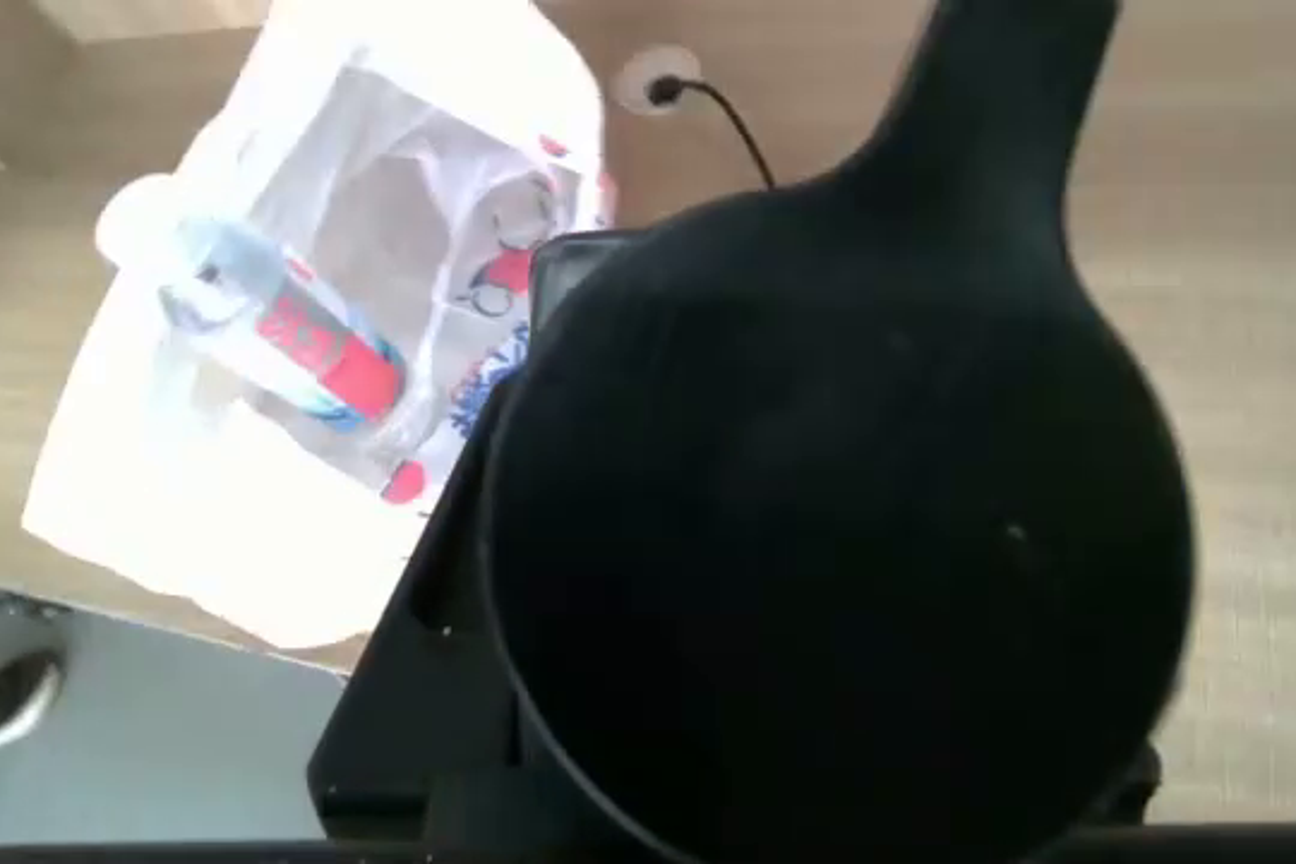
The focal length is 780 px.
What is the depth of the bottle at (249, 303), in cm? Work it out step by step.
Physical span ≈ 15.4 cm
Edge pixels: (111, 200), (389, 409)
Apparent span = sqrt((389 - 111)^2 + (409 - 200)^2) = 348 px
Depth = focal length * physical span / apparent span = 780 * 15.4 / 348 = 34.5 cm
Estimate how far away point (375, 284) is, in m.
0.502
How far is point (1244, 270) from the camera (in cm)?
38.4
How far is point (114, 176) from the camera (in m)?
0.640
